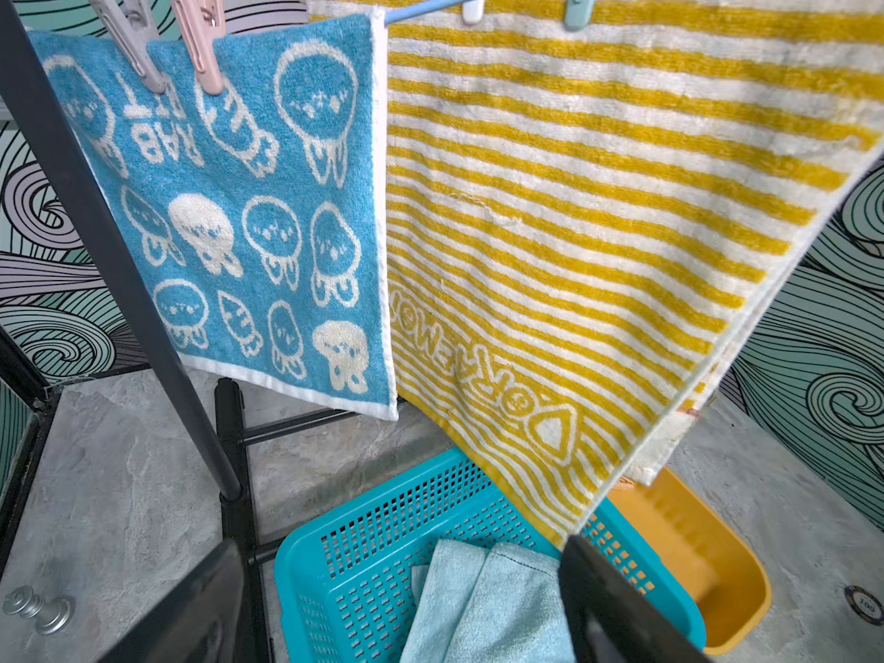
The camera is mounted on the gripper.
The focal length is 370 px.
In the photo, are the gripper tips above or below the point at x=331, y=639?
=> Above.
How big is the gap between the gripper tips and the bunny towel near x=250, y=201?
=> 9.1 inches.
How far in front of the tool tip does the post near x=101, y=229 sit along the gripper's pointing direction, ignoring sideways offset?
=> 7.0 inches.
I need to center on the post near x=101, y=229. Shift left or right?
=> Left.
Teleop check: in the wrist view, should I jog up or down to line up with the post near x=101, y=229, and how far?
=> Up: 1.6 inches.
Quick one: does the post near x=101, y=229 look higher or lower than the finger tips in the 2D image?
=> Higher.
